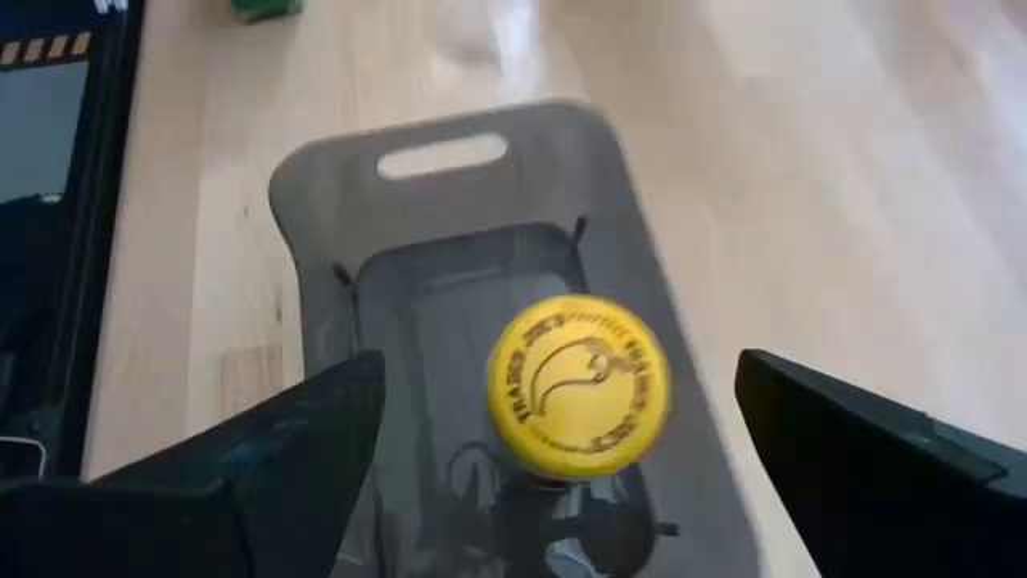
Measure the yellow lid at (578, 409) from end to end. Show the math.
Physical size: about 4.7 cm
Endpoints: (578, 296), (578, 476)
Size in pixels = 476 - 296 = 180 px
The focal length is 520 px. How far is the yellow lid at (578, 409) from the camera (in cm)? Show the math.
Depth = focal length * physical size / size in pixels = 520 * 4.7 / 180 = 13.6 cm
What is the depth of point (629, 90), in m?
0.32
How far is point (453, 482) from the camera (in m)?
0.23
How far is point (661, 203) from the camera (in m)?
0.29
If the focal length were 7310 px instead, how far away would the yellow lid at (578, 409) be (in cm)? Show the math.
Depth = focal length * physical size / size in pixels = 7310 * 4.7 / 180 = 190.9 cm
